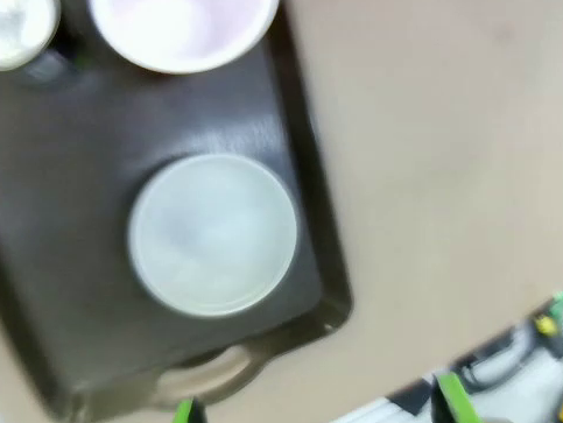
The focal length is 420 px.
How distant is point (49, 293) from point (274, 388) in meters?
0.236

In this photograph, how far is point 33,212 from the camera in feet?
0.936

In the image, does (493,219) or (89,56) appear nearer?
(89,56)

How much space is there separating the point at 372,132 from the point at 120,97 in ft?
0.745

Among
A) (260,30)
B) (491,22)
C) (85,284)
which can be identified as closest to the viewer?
(260,30)

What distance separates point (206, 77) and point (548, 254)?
1.778ft

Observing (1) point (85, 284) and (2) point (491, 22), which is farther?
(2) point (491, 22)

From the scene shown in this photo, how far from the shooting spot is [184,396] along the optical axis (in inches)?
13.94

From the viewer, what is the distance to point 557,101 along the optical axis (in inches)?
19.75

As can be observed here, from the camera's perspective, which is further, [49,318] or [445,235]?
[445,235]

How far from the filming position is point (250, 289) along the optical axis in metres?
0.361

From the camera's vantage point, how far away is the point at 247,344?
0.371 meters

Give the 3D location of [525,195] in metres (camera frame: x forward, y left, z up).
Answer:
(0.506, -0.328, 0.026)

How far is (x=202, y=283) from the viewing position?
34.4 cm

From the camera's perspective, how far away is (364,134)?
0.386 metres

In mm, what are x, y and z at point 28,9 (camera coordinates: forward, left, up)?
(164, 123, 100)

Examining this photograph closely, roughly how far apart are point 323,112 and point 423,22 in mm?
155

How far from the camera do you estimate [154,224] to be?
0.320m

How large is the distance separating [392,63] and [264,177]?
6.76 inches

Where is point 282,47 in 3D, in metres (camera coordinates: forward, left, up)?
(0.328, 0.000, 0.134)

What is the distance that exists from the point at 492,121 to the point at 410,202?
0.508 ft

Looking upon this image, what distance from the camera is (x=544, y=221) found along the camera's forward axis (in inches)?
21.11

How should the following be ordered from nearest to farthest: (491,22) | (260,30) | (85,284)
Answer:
1. (260,30)
2. (85,284)
3. (491,22)
